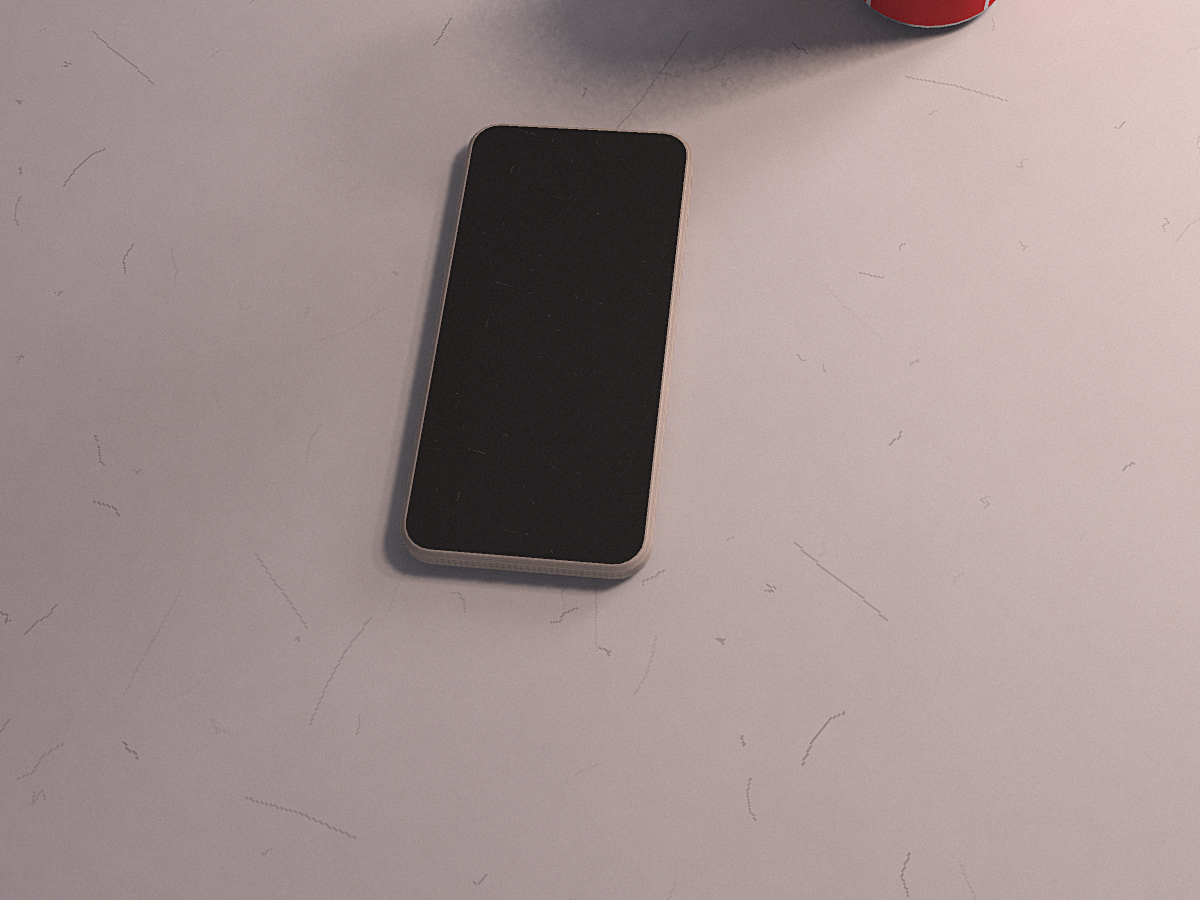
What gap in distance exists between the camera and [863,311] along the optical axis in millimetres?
476

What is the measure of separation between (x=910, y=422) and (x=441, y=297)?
14.4cm

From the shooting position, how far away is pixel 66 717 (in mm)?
441

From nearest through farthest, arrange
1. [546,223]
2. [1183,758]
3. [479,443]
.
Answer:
1. [1183,758]
2. [479,443]
3. [546,223]

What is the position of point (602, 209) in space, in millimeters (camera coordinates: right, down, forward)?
(1, -74, 488)

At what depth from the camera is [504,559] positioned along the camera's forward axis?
0.443 metres

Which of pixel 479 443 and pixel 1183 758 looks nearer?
pixel 1183 758

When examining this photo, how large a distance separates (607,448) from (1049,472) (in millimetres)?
125

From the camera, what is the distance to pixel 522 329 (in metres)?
0.472

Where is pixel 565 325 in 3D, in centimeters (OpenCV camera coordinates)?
(-1.0, -3.7, 47.2)

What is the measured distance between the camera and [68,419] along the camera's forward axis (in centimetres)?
48.0

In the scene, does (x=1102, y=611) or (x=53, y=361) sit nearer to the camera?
(x=1102, y=611)

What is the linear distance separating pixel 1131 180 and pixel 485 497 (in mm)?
221

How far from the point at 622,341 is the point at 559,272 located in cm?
3.1

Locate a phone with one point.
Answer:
(552,354)

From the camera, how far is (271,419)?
47.5cm

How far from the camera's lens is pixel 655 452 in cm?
45.2

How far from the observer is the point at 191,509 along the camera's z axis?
46.5 cm
